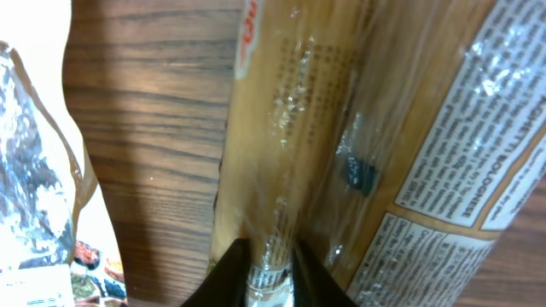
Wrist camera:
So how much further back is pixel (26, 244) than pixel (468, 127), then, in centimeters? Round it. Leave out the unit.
5

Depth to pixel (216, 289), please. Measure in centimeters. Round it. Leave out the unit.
6

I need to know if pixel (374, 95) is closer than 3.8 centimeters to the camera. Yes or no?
no

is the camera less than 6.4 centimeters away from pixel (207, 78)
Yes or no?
no

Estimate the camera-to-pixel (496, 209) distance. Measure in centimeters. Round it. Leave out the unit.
7

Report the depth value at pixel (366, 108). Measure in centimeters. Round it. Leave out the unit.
7

